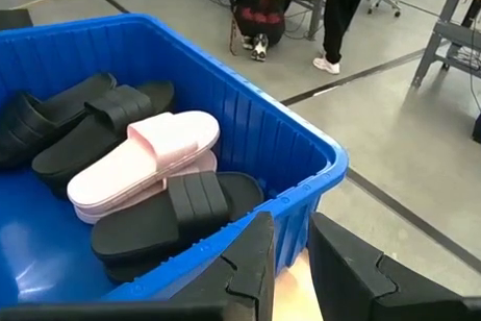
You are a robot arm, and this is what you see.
To wedge a folded napkin into the gap between the black slide seen at (34, 122) and the pink slide seen at (171, 138), which side of the black slide seen at (34, 122) should it go against, from the camera's view: right or left?
Options: right | left
Answer: right
Would it be wrong to say the part of the bin seen at (14, 256) is in the left half of the picture?
Options: yes | no
Answer: no
Imagine wiping the image blank with a sideways stroke beginning at the right border. Does the bin seen at (14, 256) vanish ahead of the centre point?
Options: yes | no
Answer: no
If a scanner moves across this frame left to right, which of the black slide seen at (34, 122) or the pink slide seen at (171, 138) gets scanned earlier?
Options: the pink slide | the black slide
Answer: the black slide
